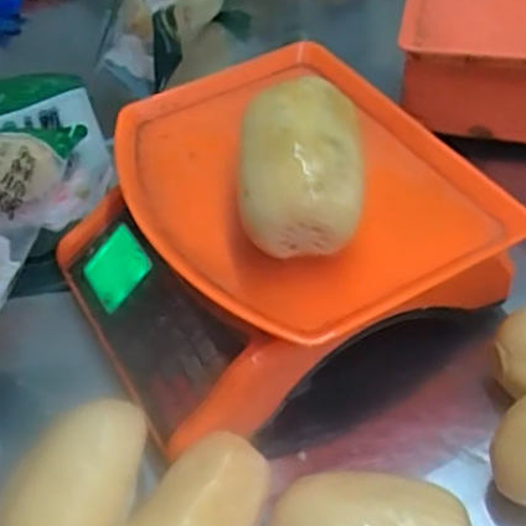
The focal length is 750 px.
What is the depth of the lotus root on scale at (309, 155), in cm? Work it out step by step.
Edges: (301, 75), (301, 256)
Physical size: about 12.4 cm
Size in the image = 256 - 75 = 181 px
Depth = focal length * physical size / size in the image = 750 * 12.4 / 181 = 51.4 cm
